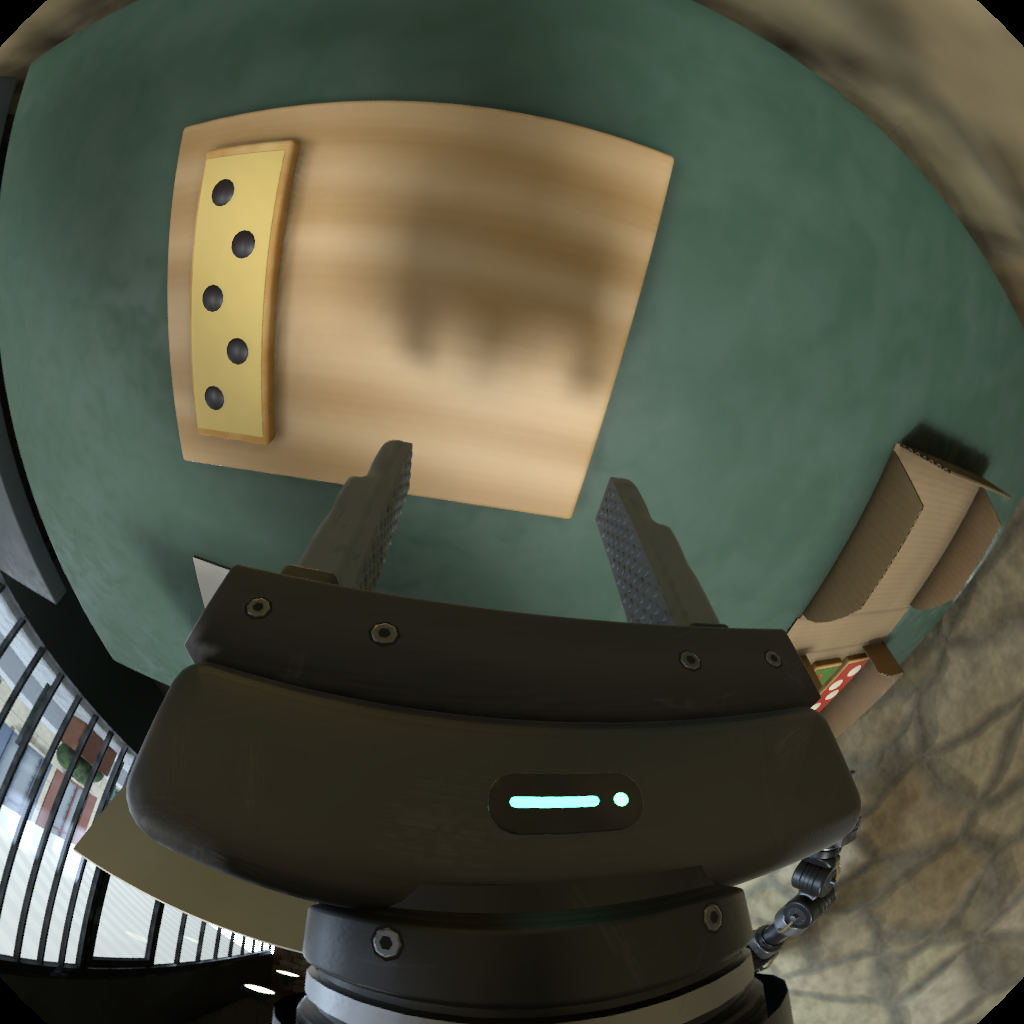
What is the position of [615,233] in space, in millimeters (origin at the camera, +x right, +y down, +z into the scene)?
(50, -134, 166)

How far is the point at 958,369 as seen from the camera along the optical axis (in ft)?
0.654

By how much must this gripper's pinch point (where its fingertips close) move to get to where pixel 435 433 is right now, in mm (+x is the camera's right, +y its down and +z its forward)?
(-41, -32, 72)

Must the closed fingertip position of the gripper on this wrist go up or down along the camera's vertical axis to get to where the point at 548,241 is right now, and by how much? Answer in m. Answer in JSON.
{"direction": "up", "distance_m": 0.117}

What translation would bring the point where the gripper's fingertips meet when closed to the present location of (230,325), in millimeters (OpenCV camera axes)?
(-147, -87, 17)

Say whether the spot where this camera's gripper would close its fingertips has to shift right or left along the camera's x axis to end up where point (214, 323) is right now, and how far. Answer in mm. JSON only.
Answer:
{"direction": "left", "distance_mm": 158}

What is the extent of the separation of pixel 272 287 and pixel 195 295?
0.164ft

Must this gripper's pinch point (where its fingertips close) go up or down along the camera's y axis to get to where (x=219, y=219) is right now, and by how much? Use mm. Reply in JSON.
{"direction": "up", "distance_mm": 137}

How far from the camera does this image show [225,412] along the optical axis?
0.196 metres

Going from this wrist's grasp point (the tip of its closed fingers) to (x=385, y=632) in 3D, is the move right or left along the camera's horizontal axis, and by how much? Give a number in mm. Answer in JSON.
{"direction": "left", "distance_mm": 18}

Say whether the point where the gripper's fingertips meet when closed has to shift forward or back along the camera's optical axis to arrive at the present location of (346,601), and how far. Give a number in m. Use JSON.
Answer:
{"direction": "back", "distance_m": 0.091}

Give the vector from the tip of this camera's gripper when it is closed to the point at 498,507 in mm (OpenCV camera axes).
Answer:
(-7, 8, 100)

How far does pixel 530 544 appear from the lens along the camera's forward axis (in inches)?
11.27

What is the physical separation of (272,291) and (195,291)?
0.050 meters

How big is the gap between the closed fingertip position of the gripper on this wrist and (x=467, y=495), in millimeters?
98

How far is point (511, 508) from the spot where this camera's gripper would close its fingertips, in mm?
101

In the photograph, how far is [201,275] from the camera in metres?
0.151

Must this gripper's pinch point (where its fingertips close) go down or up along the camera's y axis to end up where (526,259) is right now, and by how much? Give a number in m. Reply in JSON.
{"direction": "up", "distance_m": 0.109}

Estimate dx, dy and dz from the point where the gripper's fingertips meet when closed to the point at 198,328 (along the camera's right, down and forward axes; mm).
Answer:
(-170, -89, 15)

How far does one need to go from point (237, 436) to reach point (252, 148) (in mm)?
162
